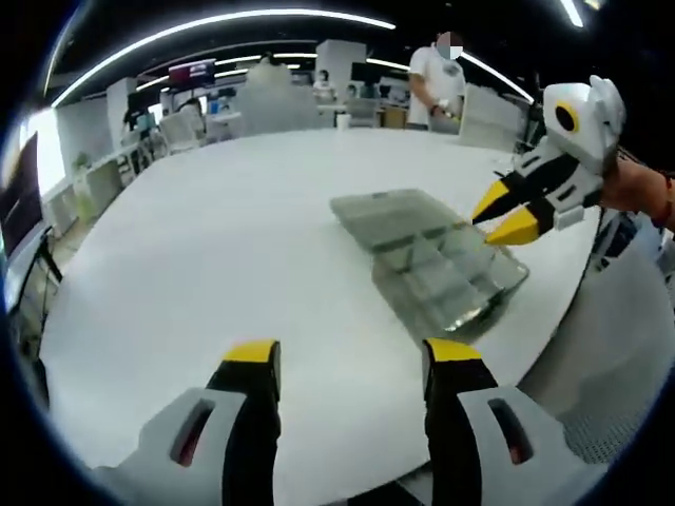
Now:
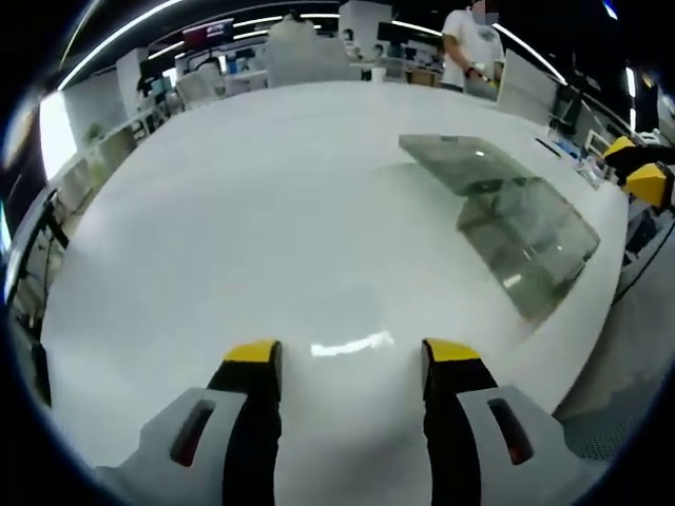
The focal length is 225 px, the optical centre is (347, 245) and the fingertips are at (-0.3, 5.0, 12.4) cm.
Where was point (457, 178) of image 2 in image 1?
[377, 234]
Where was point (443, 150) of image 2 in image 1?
[369, 207]
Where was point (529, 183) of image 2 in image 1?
[460, 228]
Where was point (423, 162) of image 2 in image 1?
[345, 225]
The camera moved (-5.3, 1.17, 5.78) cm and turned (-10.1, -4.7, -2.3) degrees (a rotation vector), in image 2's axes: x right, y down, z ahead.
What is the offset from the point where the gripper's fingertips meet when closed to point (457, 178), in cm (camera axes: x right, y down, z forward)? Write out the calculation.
Match in image 1: (377, 234)
Lens distortion: too large to triangulate
Estimated depth ≈ 18.5 cm
Right of the camera ≈ 10.2 cm
Down from the camera ≈ -6.2 cm
Offset = (right, down, depth) - fingertips = (10.2, -6.2, 18.5) - (-0.3, 5.0, 12.4) = (10.5, -11.2, 6.1) cm
Between the fingers? no
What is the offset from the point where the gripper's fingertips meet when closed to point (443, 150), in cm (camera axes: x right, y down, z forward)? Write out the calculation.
Match in image 1: (369, 207)
Lens distortion: too large to triangulate
Estimated depth ≈ 25.1 cm
Right of the camera ≈ 12.3 cm
Down from the camera ≈ -12.2 cm
Offset = (right, down, depth) - fingertips = (12.3, -12.2, 25.1) - (-0.3, 5.0, 12.4) = (12.6, -17.2, 12.7) cm
Between the fingers? no
